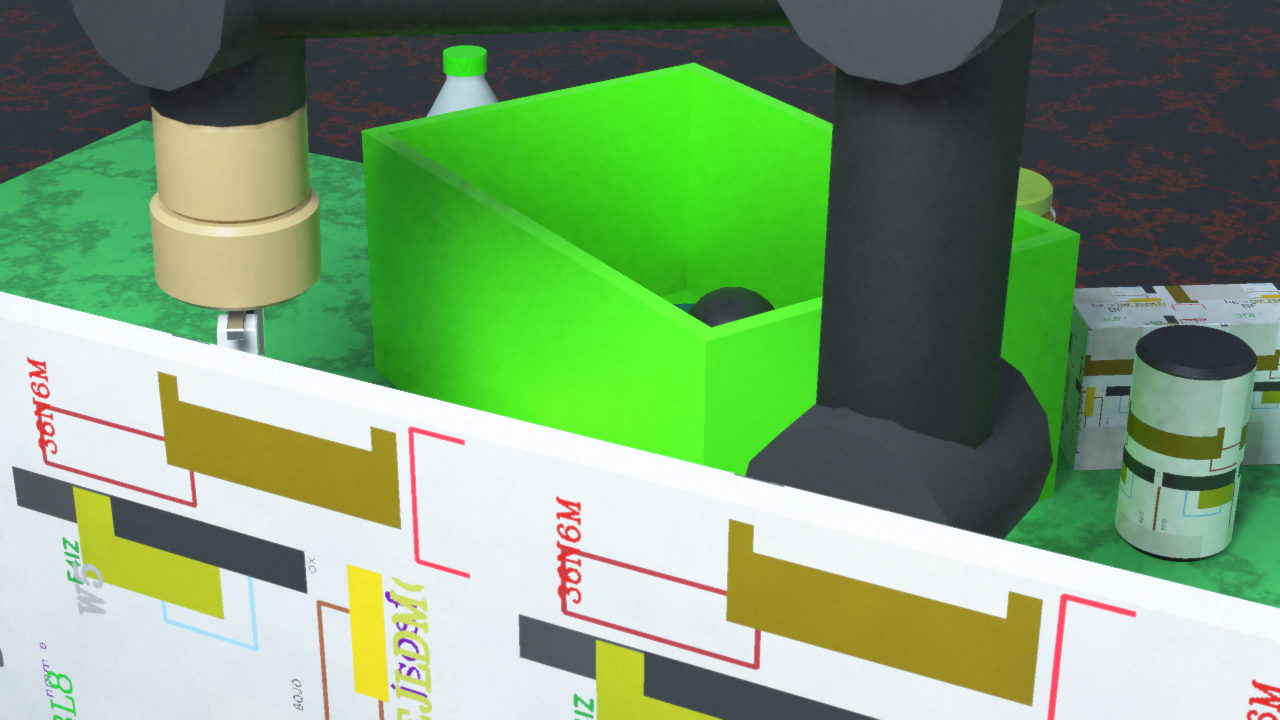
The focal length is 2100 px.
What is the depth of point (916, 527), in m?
0.742
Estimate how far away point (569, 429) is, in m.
1.202
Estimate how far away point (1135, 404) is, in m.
1.174
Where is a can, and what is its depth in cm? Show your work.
Location: (1184, 442)
Edge pixels: (1166, 560), (1200, 326)
Size in pixels = sqrt((1200 - 1166)**2 + (560 - 326)**2) = 236 px
Real size ~ 13.3 cm
Depth = focal length * real size / size in pixels = 2100 * 13.3 / 236 = 118.3 cm
